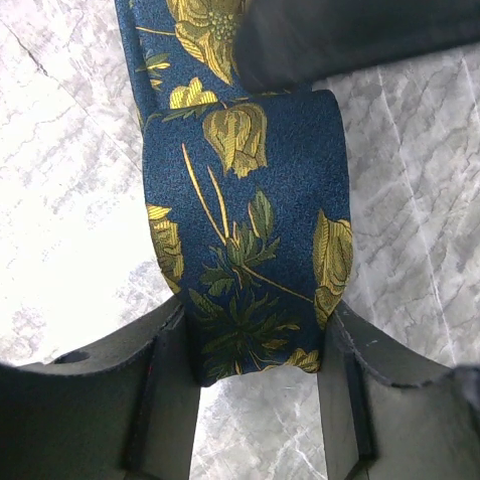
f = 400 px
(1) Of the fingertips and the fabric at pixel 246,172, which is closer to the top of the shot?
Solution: the fabric at pixel 246,172
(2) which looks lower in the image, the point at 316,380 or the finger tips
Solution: the point at 316,380
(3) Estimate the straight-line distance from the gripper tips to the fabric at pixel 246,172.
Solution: ~6 cm
